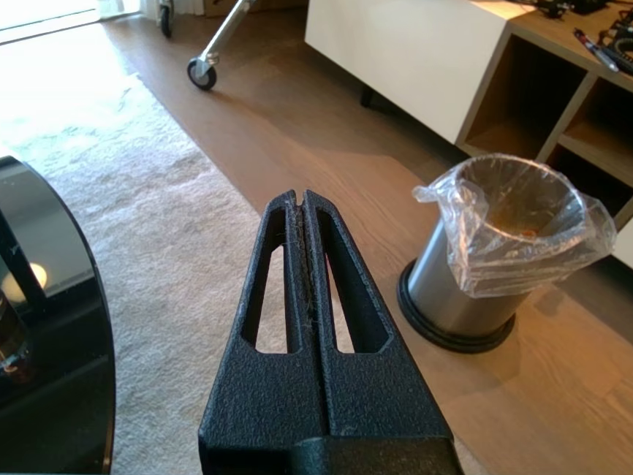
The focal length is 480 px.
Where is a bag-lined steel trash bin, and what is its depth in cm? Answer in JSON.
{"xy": [503, 246], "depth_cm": 66.9}
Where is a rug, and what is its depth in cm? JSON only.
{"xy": [168, 221], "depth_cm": 109.7}
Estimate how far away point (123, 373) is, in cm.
84.2
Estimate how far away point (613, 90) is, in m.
0.89
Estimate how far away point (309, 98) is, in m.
1.46
